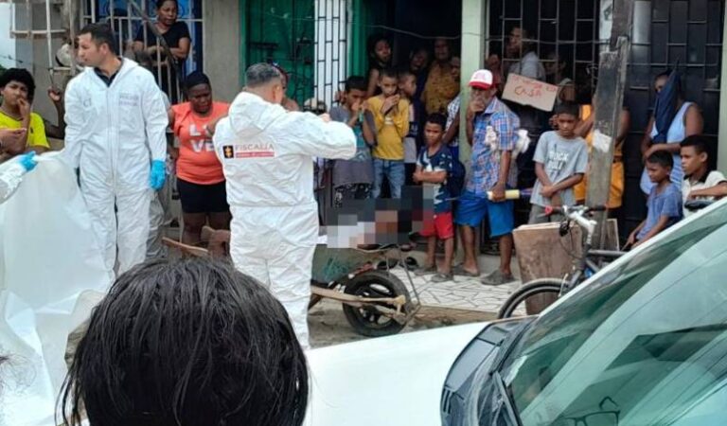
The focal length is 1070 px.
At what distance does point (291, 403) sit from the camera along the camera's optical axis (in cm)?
152

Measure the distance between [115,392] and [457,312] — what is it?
20.6 feet

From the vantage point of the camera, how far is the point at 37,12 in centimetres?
968

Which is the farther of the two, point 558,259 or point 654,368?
point 558,259

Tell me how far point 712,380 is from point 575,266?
4.20 meters

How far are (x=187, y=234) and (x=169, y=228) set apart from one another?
3.91 ft

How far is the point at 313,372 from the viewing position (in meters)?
3.18

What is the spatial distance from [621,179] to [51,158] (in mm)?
4196

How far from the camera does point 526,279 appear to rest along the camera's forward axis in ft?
21.9

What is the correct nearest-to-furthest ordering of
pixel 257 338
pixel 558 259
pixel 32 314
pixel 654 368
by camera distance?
pixel 257 338 < pixel 654 368 < pixel 32 314 < pixel 558 259

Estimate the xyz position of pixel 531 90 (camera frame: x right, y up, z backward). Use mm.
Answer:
(1335, 974, -8484)

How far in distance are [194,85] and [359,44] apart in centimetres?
166

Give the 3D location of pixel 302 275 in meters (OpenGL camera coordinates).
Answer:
(-0.36, -0.37, -6.33)

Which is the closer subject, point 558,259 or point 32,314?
point 32,314

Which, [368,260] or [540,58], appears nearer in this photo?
[368,260]

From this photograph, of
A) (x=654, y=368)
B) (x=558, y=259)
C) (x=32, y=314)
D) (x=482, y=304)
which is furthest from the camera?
(x=482, y=304)

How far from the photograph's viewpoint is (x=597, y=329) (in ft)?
8.94

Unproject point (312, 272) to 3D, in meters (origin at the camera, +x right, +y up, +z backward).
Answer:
(-0.33, -0.39, -6.95)

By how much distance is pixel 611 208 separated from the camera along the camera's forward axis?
813 cm

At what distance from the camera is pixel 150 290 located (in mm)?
1514

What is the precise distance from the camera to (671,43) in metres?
8.08

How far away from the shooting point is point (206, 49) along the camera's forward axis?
9.62m

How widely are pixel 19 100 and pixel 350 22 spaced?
2.81 m
